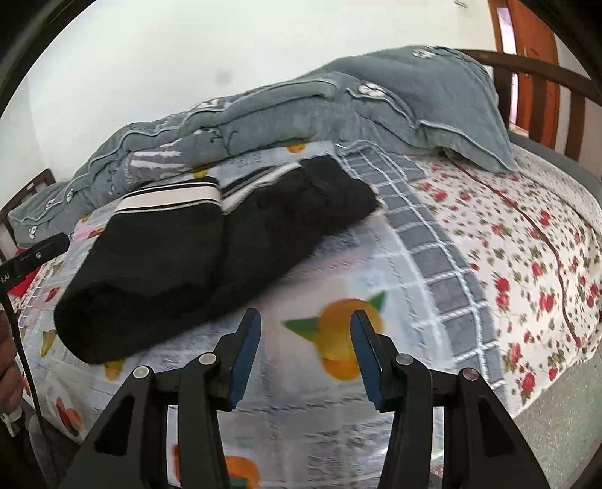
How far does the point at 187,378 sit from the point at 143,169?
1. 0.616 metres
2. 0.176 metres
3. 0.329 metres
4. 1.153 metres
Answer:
1
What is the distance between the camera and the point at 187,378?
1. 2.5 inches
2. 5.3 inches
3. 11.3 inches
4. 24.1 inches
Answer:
1
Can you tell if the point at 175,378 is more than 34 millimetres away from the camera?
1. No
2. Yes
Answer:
2
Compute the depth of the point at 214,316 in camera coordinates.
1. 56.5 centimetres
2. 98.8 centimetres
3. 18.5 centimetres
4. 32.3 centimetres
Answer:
3
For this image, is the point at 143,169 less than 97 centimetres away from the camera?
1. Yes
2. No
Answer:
1
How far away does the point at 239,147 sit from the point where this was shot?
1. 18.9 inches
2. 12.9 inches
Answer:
1
